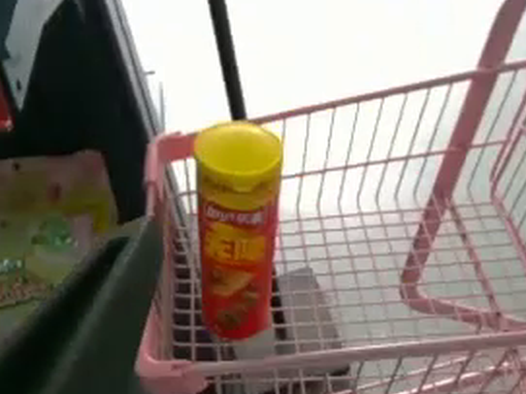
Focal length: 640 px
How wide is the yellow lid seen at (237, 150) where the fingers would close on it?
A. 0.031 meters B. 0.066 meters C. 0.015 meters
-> B
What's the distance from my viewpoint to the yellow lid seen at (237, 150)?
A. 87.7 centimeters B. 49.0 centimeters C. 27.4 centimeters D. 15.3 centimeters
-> B
